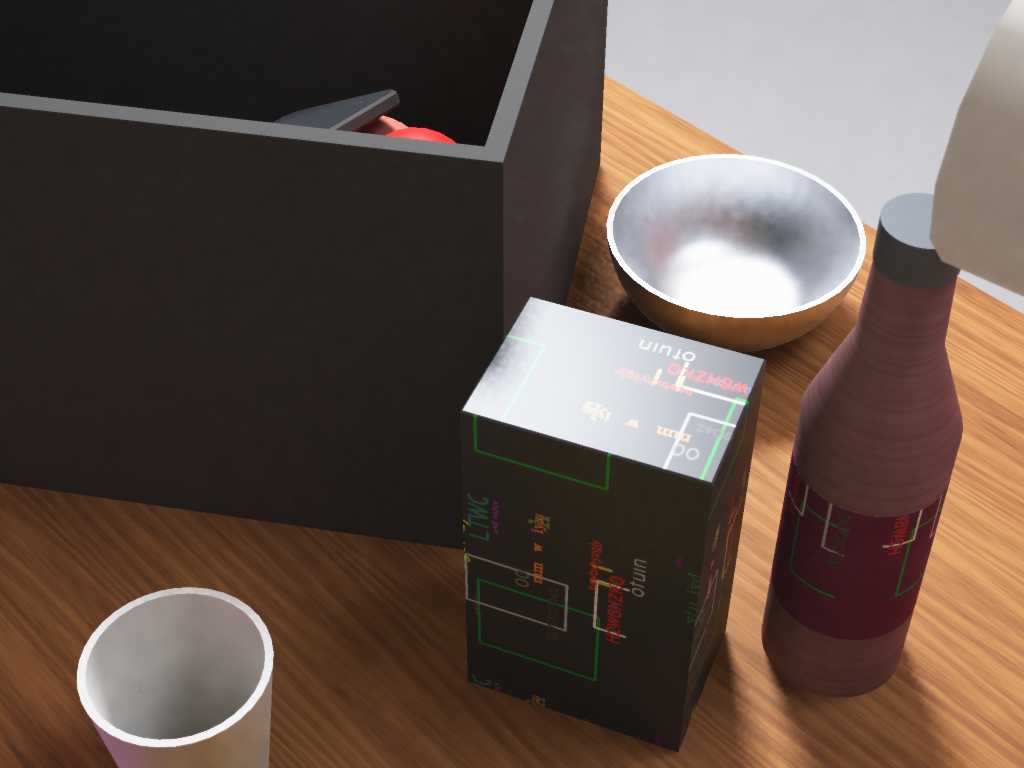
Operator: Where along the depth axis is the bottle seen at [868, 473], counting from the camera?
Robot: 593 mm or so.
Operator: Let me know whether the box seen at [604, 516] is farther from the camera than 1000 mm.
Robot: No
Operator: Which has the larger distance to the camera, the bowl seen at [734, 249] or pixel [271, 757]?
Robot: Probably the bowl seen at [734, 249].
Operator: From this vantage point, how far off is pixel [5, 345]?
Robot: Around 706 mm.
